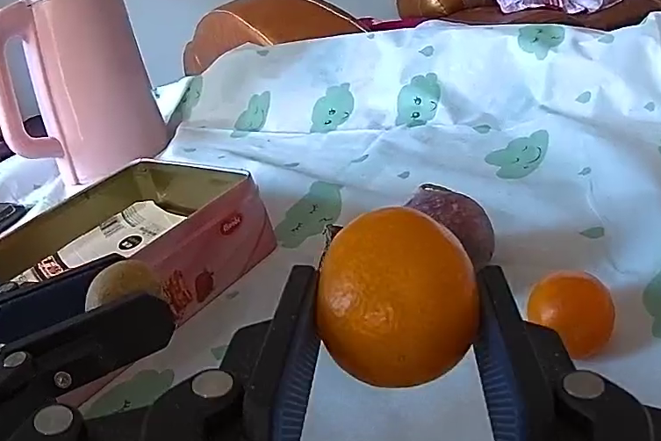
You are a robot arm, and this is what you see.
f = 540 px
Question: Please compare the pink kettle and the purple round fruit at (475, 228) and say which is nearer to the camera.
Answer: The purple round fruit is closer to the camera.

Question: I'm curious how wide the orange fruit at (397, 288) is. Report lengths in cm.
Answer: I'd put it at 3.2 cm.

Question: Depth estimate for the orange fruit at (397, 288), please. Report lengths in cm.
Answer: The camera is 10.0 cm from the orange fruit at (397, 288).

